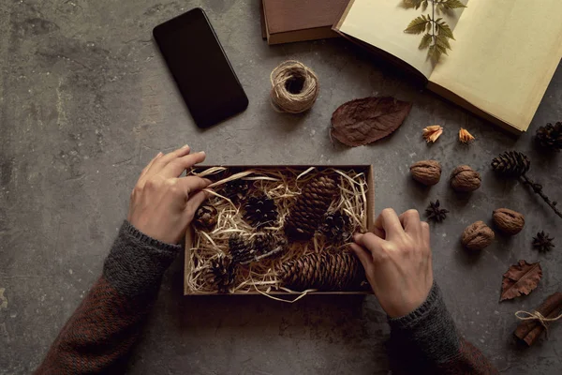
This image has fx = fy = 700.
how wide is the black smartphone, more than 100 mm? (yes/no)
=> No
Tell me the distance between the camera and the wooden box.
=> Approx. 925 mm
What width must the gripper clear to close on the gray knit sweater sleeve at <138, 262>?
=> Approx. 98 mm
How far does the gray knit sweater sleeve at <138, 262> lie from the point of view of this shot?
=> Approx. 864 mm
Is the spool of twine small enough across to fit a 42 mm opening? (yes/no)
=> No
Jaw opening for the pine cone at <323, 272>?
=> Approx. 48 mm
